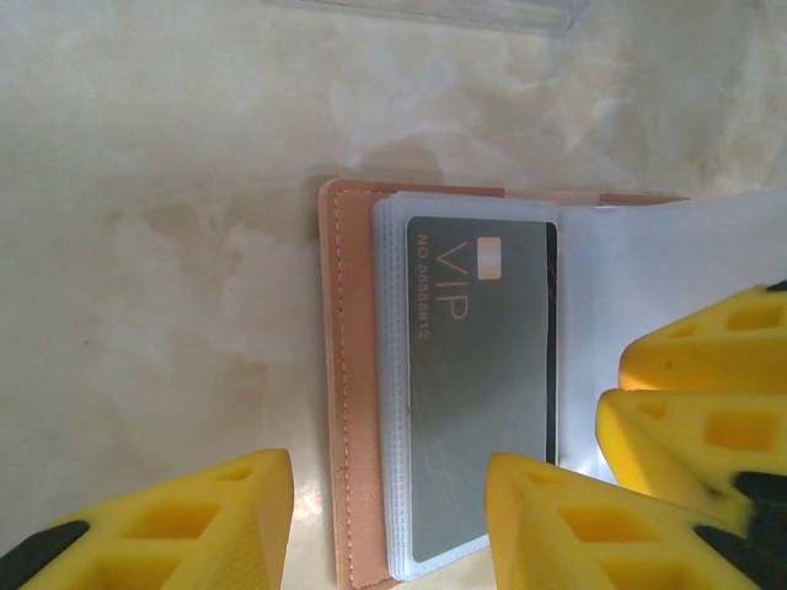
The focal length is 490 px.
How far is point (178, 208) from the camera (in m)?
0.102
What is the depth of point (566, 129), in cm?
15.8
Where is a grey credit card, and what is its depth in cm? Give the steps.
Pixel: (482, 275)
Edges: (482, 220), (482, 535)
Span in pixels = 535 - 220 = 315 px
True span ≈ 8.5 cm
Depth = focal length * true span / span in pixels = 490 * 8.5 / 315 = 13.2 cm
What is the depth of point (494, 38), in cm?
14.2
